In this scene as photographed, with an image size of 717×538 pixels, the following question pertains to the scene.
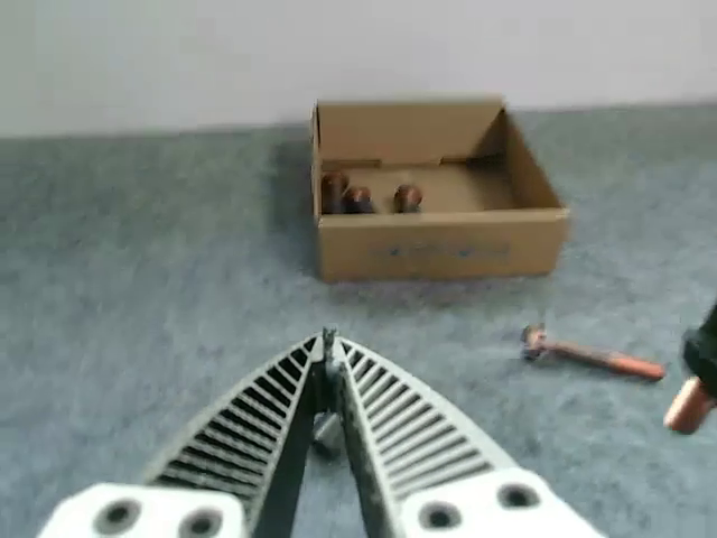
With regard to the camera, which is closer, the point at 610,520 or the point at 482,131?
the point at 610,520

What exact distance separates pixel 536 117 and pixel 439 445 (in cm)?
47.5

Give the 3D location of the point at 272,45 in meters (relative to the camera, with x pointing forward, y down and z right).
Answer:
(0.430, -0.189, -0.072)

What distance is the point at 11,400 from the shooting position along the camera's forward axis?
259 mm

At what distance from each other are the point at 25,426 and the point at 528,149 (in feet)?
1.150

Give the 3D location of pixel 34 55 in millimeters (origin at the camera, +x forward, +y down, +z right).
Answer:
(408, -171, -261)

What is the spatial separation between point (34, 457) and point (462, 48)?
1.431ft

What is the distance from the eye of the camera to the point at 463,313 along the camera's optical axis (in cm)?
31.0

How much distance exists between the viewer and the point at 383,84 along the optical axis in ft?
1.534

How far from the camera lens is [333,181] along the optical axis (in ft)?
1.259

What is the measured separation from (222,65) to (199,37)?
27mm

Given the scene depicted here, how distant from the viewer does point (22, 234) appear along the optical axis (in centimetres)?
35.4

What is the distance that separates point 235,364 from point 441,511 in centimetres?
22.0

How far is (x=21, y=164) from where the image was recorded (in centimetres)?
41.9

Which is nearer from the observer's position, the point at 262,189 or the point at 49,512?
the point at 49,512

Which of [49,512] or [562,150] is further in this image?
[562,150]

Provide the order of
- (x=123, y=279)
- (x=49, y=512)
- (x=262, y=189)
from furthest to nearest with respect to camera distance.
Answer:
(x=262, y=189) → (x=123, y=279) → (x=49, y=512)

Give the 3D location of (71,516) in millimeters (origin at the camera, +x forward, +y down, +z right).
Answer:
(70, 34, -40)

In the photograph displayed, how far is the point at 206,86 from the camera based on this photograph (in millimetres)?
445

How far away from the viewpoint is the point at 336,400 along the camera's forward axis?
0.397ft

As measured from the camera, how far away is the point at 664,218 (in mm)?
383

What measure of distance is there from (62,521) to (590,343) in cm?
28.6

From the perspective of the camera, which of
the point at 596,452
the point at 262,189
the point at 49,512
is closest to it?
the point at 49,512
